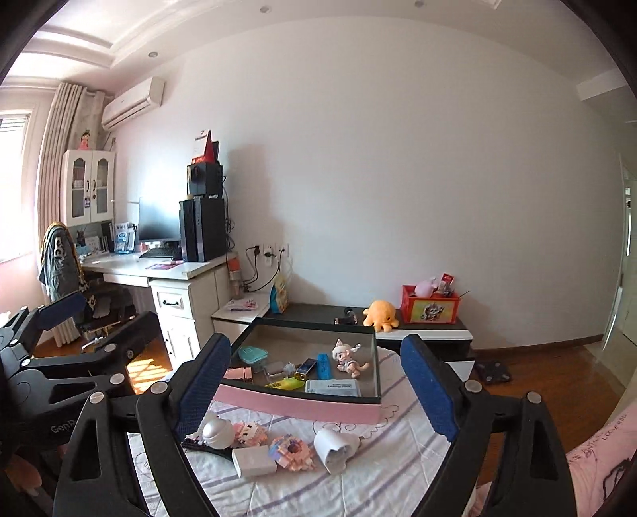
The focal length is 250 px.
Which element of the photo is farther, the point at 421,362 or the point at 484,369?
the point at 484,369

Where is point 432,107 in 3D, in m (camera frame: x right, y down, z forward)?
(0.768, -1.067, 1.187)

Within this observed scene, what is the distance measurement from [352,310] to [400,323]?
1.029 feet

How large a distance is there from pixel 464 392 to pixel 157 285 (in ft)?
4.650

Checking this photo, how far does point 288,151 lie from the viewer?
4.640 ft

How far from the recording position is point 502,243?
129.9 cm

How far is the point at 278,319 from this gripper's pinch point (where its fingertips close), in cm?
45.1

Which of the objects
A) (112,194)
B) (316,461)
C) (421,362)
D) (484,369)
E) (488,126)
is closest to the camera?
(421,362)

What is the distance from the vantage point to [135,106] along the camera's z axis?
4.436ft

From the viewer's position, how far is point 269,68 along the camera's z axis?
4.190 feet

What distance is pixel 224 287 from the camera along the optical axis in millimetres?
1466

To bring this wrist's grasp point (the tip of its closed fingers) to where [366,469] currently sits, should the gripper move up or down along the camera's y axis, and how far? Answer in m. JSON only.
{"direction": "down", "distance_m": 0.221}

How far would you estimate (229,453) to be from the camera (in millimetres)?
253

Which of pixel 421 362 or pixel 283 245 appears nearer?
pixel 421 362

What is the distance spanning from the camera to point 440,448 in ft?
0.825

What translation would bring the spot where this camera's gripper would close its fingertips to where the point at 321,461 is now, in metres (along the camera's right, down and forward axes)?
(0.009, 0.218, 0.130)

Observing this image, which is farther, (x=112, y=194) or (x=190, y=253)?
(x=112, y=194)

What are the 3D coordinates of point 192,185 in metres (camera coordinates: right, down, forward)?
(-0.717, -0.516, 1.255)

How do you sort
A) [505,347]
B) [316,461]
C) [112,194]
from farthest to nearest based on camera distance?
[112,194], [505,347], [316,461]

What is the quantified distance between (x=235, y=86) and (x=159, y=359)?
2098mm

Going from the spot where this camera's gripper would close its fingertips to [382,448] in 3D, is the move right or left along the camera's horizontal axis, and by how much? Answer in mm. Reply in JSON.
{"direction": "right", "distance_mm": 95}

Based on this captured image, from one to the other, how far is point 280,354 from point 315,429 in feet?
0.718

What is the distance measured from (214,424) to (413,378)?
0.932 ft

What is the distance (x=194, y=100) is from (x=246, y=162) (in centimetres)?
80.7

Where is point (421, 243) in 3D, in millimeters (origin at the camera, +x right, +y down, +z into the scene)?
(665, -182, 1408)

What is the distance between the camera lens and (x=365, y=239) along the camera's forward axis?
1.463 metres

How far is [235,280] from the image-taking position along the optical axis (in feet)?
5.027
